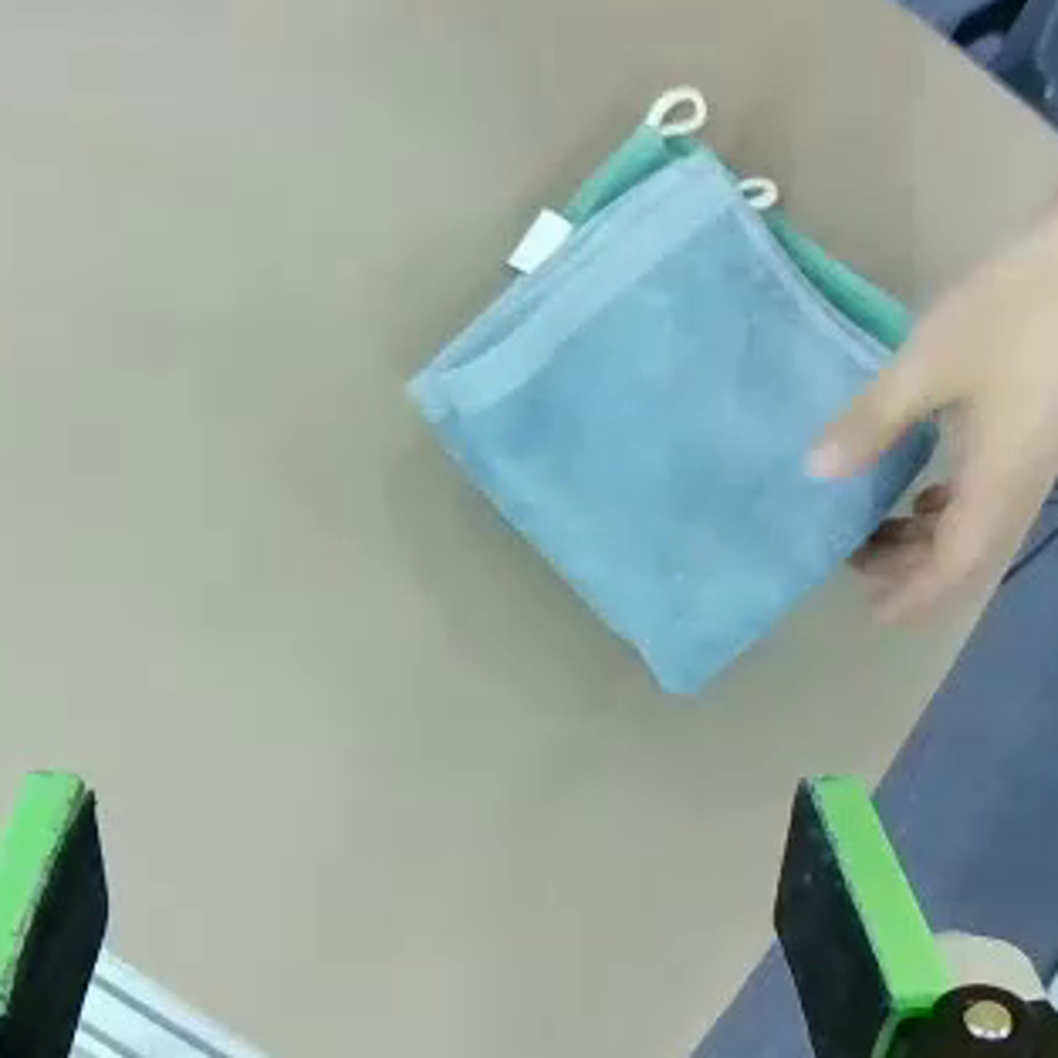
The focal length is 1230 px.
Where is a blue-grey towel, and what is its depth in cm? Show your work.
Pixel: (637, 403)
Edge pixels: (546, 264), (824, 577)
Apparent span = √((824 − 546)² + (577 − 264)²) = 419 px
True span ≈ 17.5 cm
Depth = focal length × true span / apparent span = 1230 × 17.5 / 419 = 51.4 cm
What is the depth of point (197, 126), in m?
0.538
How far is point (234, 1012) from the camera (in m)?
0.507
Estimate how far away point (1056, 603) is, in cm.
148.8
